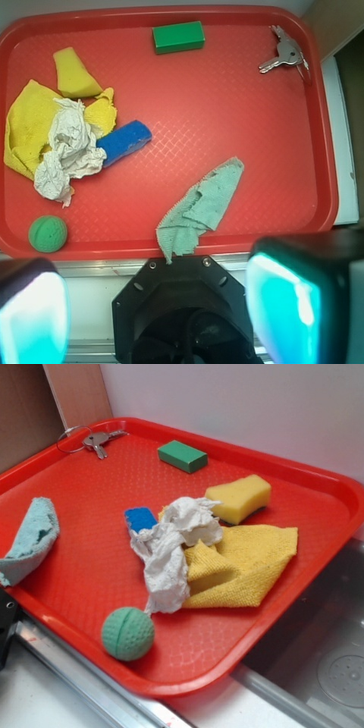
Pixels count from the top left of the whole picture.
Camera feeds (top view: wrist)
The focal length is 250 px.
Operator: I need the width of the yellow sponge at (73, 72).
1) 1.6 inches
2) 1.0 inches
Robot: 1
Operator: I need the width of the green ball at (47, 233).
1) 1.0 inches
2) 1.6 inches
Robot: 2
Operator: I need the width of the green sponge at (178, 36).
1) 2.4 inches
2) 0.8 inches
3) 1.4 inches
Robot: 3
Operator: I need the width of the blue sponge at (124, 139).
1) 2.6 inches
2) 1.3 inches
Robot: 2
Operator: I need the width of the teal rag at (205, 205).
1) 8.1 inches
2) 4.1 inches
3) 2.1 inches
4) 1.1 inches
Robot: 3
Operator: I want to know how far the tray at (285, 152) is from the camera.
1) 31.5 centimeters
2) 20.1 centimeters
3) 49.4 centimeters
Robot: 1
